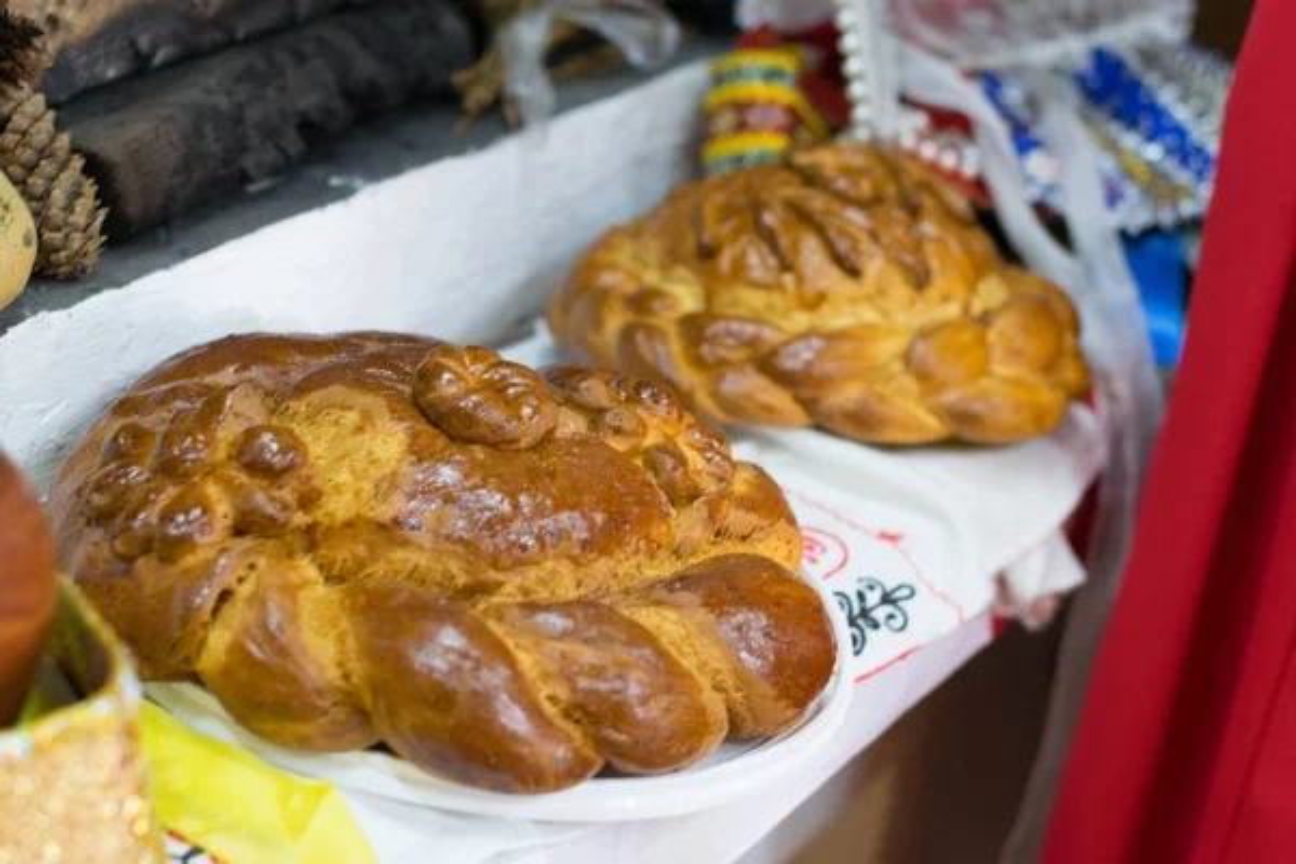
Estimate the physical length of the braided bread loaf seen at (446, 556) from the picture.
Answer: 259 mm
